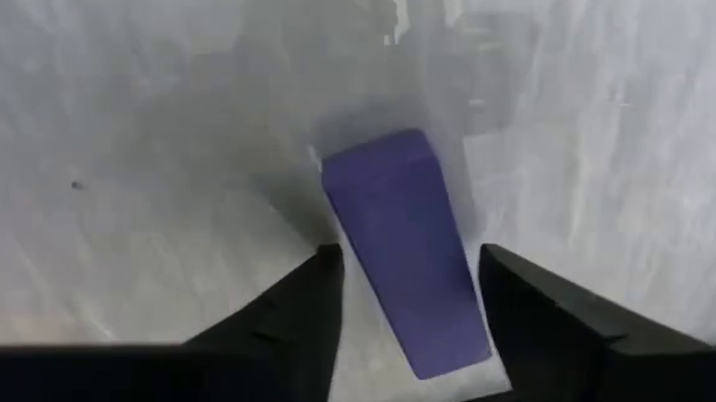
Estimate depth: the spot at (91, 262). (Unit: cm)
10.6
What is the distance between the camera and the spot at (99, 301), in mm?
113
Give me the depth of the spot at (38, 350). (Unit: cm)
3.6
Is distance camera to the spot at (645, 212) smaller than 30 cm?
yes
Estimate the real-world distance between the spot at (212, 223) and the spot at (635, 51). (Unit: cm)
11.6
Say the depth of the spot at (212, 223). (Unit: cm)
10.5
